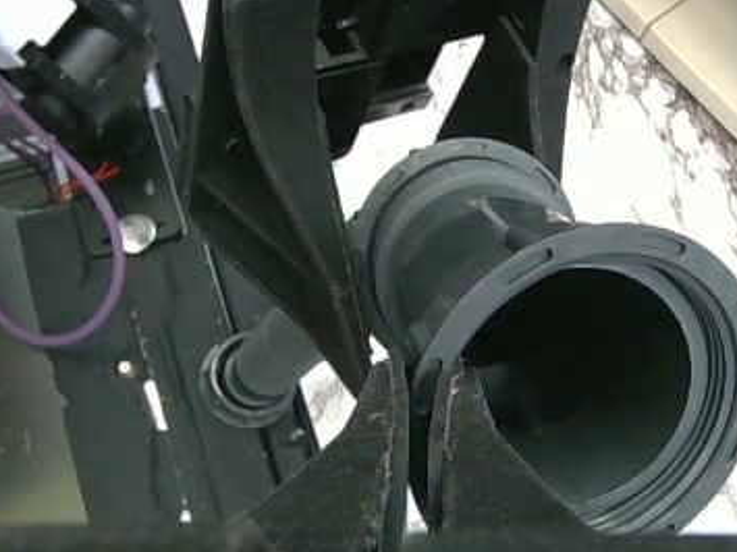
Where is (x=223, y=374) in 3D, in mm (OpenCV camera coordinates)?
(-102, 70, 601)

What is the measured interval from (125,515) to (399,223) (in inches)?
17.39

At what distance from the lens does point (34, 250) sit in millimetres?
624

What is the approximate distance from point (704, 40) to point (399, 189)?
558mm

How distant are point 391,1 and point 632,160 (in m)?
0.499

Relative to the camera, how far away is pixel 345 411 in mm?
596

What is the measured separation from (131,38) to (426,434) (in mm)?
492

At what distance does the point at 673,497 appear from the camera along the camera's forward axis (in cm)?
15.3

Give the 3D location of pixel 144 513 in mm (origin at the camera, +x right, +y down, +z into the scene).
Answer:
(-150, 161, 573)

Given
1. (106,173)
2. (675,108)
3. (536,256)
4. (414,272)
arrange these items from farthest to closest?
(675,108) → (106,173) → (414,272) → (536,256)

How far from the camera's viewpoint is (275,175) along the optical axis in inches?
8.01

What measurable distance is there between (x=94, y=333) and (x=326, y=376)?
0.550ft

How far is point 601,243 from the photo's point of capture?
0.129 metres

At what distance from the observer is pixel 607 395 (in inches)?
6.63

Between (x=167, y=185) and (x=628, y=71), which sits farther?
(x=628, y=71)

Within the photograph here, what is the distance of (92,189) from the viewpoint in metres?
0.549

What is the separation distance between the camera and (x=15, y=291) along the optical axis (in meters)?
0.615

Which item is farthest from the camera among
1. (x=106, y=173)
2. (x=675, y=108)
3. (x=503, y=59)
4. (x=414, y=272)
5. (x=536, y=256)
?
(x=675, y=108)

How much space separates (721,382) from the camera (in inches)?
5.80

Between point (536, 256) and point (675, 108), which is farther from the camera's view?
point (675, 108)

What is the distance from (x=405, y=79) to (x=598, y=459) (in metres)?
0.129

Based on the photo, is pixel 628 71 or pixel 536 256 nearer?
pixel 536 256

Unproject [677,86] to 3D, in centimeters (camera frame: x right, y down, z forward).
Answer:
(26.8, -16.5, 68.0)
